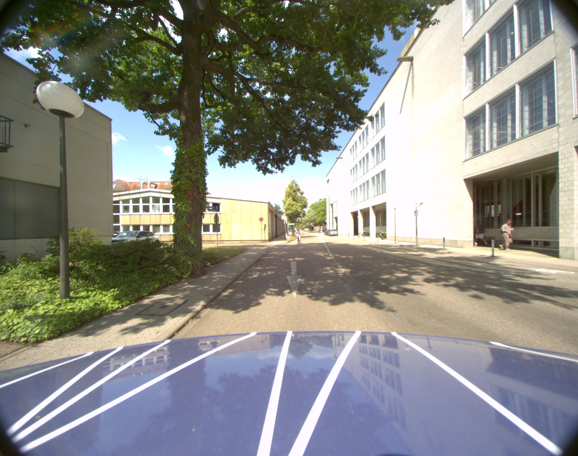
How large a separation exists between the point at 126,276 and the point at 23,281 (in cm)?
172

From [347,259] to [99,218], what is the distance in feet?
43.7

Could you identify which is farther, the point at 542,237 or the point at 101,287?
the point at 542,237

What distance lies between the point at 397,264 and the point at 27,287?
35.8ft

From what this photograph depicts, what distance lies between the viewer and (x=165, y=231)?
24995 millimetres

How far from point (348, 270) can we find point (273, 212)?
25.4m

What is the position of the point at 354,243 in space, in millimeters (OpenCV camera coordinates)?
(6386, 1312, 20016)

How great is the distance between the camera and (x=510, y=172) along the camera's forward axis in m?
12.2

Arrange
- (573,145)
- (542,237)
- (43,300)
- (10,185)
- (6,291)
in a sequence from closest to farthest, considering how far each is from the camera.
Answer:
(43,300) → (6,291) → (10,185) → (573,145) → (542,237)

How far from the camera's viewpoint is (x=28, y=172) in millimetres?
7995

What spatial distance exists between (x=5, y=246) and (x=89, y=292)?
694 cm

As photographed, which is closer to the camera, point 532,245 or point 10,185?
point 10,185

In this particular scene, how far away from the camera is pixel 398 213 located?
2244 cm

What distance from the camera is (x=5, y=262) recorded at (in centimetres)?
673

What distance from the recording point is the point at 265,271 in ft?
26.3

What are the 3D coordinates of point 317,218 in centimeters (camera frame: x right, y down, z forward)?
(1051, -454, 7810)

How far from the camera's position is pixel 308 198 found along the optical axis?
3909 centimetres

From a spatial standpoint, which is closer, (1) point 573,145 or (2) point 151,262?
(2) point 151,262

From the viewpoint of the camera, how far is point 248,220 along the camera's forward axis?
24.3 metres

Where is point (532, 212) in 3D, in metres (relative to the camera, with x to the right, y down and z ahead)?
(14.44, -1.08, 12.09)

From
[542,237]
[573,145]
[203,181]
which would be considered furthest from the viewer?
[542,237]

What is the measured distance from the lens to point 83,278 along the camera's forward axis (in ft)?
15.7

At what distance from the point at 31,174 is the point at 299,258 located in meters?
11.8
